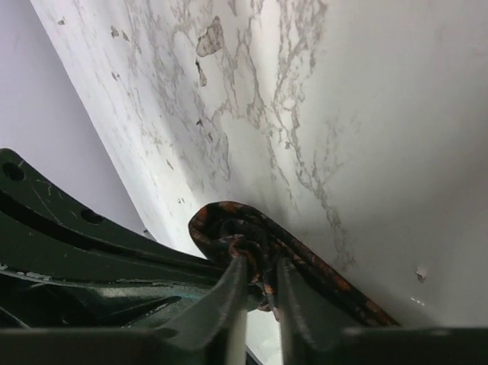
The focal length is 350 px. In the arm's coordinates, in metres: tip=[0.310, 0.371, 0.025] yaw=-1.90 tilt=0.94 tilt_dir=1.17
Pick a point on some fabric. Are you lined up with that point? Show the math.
Fabric: pixel (227, 229)
Where the gripper would land if it went straight down: (270, 259)
Offset right in the picture ≈ -0.028 m
Offset up in the picture ≈ -0.003 m
Picture right, in the arm's axes = (cos(yaw), sin(yaw)) = (cos(-1.90), sin(-1.90)) = (-0.323, -0.946)
Picture up, in the arm's axes = (-sin(yaw), cos(yaw)) = (0.946, -0.323)
Move = offset right · picture right + offset up · picture up = -0.028 · (-0.323, -0.946) + (-0.003) · (0.946, -0.323) = (0.006, 0.027) m
Goal = tip + move = (0.310, 0.371) + (0.006, 0.027) = (0.316, 0.398) m
Length of the move = √(0.006² + 0.027²) = 0.028 m
Lined up (within 0.02 m)? 0.028 ≥ 0.02, so no
